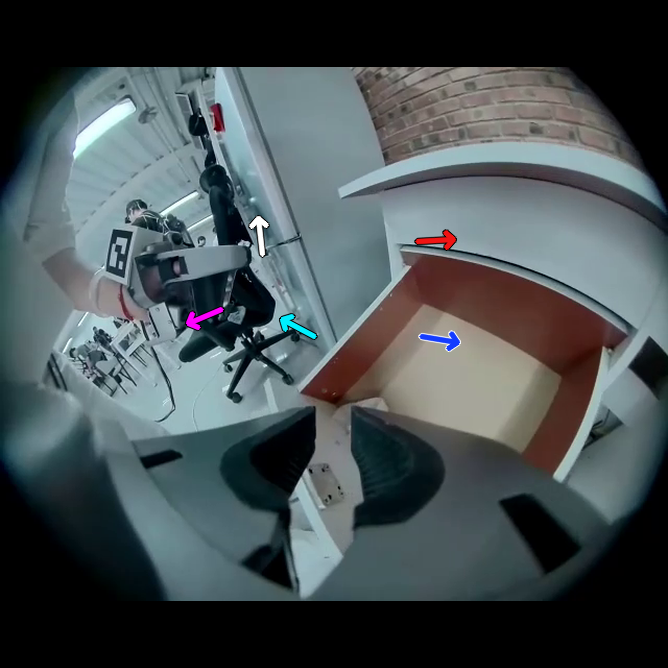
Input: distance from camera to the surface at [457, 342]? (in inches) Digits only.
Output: 8.5
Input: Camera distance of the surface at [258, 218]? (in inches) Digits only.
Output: 24.1
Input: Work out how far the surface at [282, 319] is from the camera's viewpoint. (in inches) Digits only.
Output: 55.1
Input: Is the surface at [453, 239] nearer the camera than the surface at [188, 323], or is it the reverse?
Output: surface at [453, 239]
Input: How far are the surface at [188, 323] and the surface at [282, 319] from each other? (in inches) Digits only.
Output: 49.4
